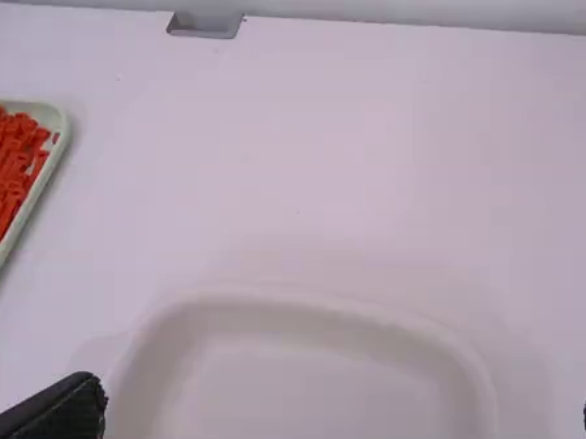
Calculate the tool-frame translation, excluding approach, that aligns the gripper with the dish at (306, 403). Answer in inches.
left 0.9 inches, down 5.6 inches
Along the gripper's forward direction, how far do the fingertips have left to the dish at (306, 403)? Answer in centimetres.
13.3 centimetres
